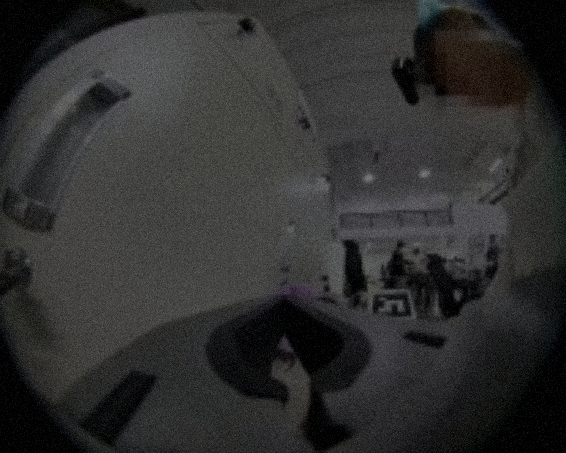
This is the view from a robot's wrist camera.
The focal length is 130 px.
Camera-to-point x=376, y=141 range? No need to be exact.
331 centimetres
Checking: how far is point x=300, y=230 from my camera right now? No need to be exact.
31 centimetres
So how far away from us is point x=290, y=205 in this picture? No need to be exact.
27 centimetres
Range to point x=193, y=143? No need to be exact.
9 centimetres
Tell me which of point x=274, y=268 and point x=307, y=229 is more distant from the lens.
Point x=307, y=229
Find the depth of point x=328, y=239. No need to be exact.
64 centimetres
